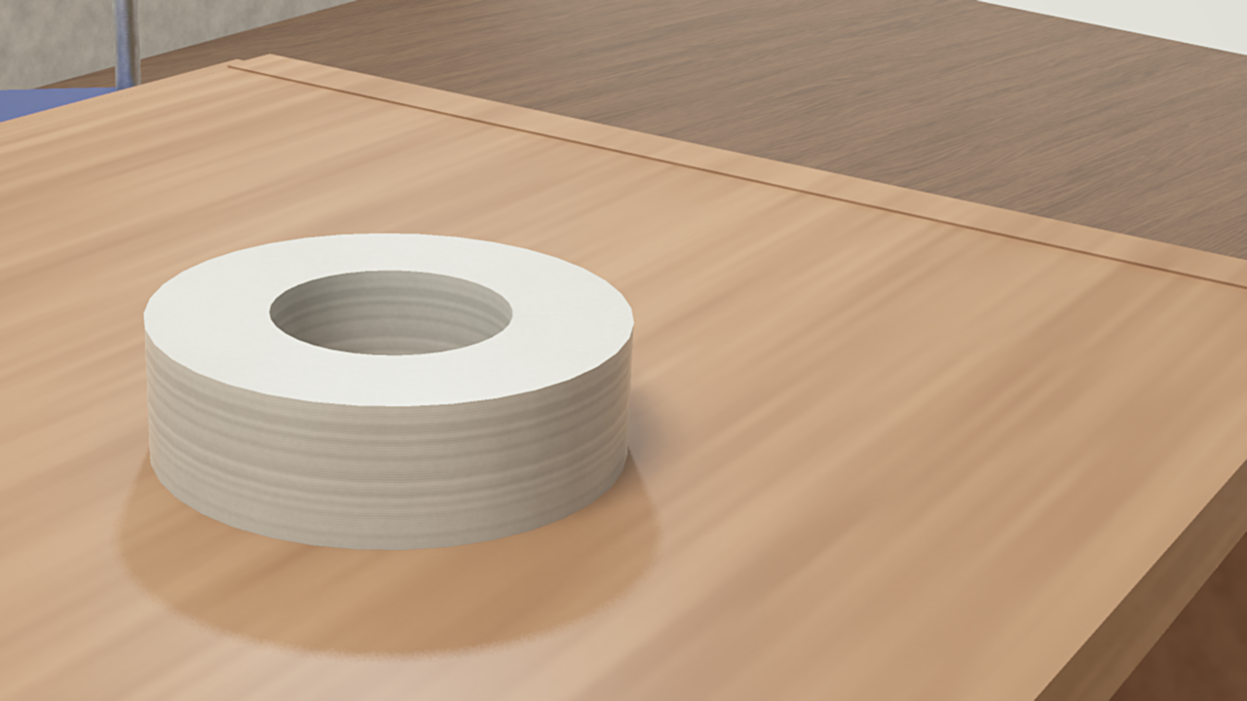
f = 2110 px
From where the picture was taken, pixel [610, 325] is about two hundred seventy-seven millimetres away.
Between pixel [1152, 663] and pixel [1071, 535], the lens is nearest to pixel [1071, 535].
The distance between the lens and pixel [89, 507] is two hundred sixty-three millimetres.
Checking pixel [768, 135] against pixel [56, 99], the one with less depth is pixel [56, 99].
